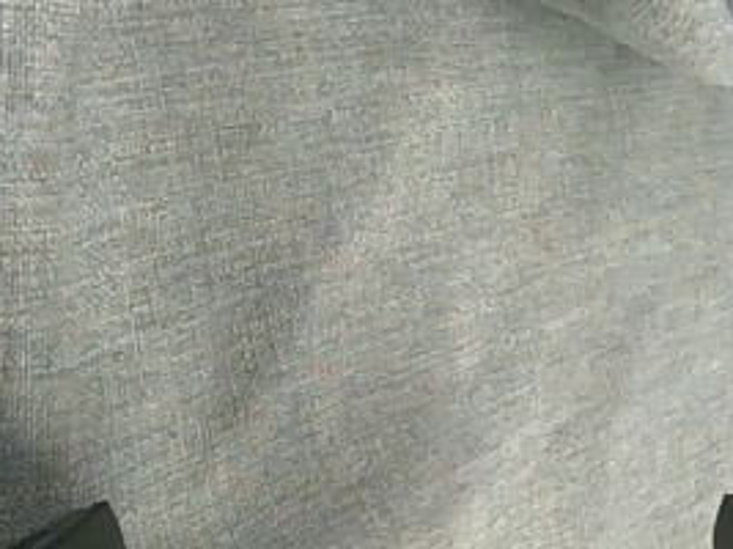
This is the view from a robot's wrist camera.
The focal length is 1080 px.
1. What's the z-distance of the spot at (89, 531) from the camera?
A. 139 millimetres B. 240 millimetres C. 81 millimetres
A.
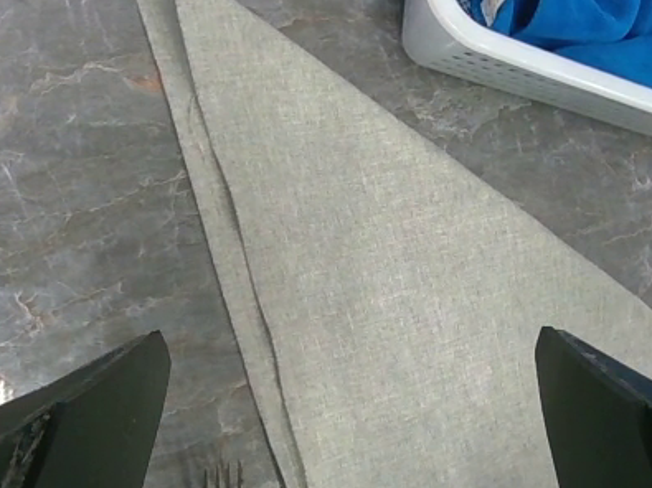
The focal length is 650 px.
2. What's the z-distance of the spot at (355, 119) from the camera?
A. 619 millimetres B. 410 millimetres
B.
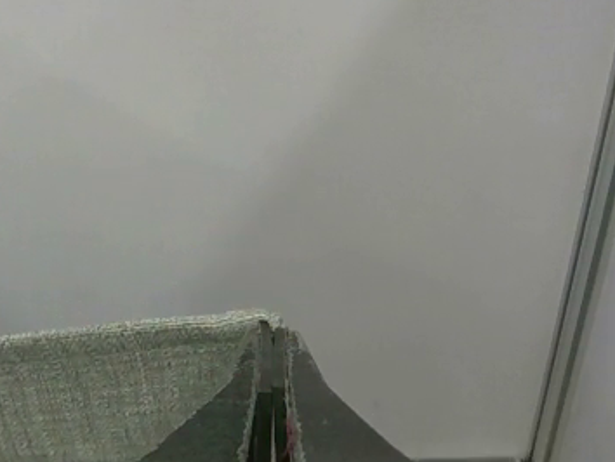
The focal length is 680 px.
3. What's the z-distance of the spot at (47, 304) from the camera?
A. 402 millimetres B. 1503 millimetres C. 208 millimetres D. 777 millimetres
D.
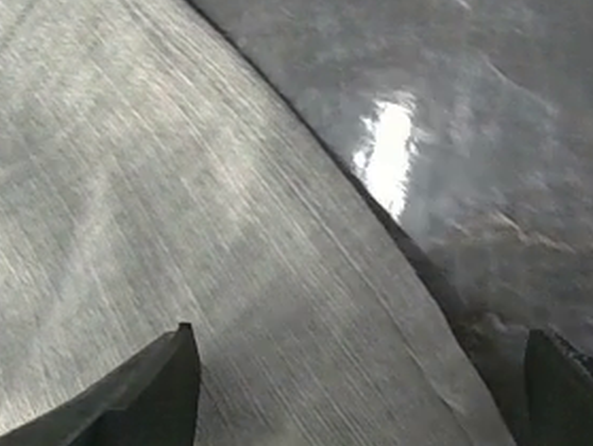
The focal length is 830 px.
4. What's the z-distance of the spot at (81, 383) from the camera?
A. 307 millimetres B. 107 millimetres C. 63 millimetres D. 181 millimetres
D.
